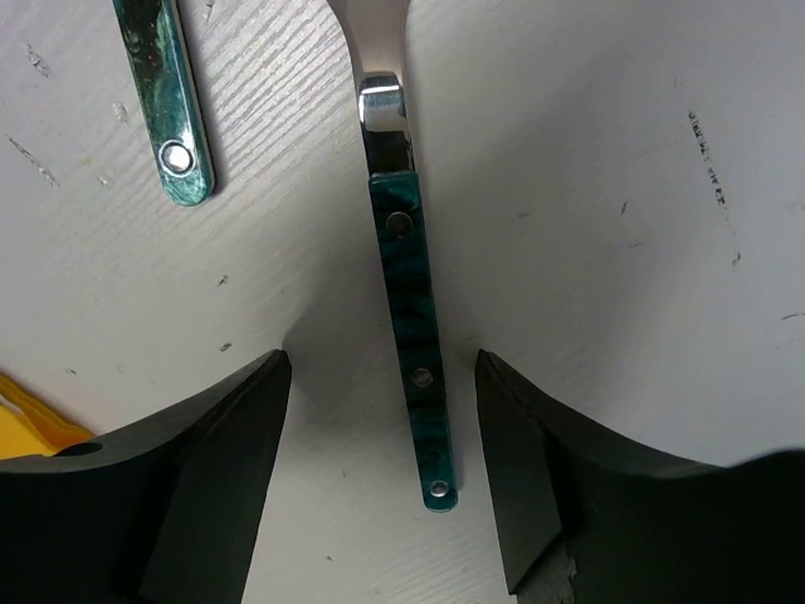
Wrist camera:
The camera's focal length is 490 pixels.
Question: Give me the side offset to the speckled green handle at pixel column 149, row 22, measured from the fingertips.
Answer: Roughly 5.0 centimetres left.

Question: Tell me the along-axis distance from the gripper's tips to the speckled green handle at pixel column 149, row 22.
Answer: About 3.5 centimetres along the axis.

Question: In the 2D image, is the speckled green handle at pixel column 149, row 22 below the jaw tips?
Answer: No.

